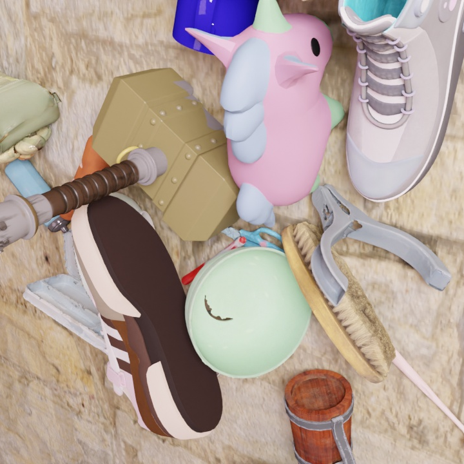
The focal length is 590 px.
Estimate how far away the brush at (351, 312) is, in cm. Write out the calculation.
Edges: (291, 224), (384, 380)
Actual size across the line of sight ≈ 19.5 cm
Size in pixels = sqrt((384 - 291)^2 + (380 - 224)^2) = 182 px
Distance = focal length * actual size / size in pixels = 590 * 19.5 / 182 = 63.2 cm
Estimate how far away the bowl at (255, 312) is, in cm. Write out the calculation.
Edges: (249, 246), (249, 378)
Actual size across the line of sight ≈ 15.0 cm
Size in pixels = 378 - 246 = 132 px
Distance = focal length * actual size / size in pixels = 590 * 15.0 / 132 = 67.0 cm
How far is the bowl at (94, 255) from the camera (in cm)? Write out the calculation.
Edges: (121, 195), (121, 313)
Actual size across the line of sight ≈ 15.1 cm
Size in pixels = 313 - 195 = 118 px
Distance = focal length * actual size / size in pixels = 590 * 15.1 / 118 = 75.5 cm
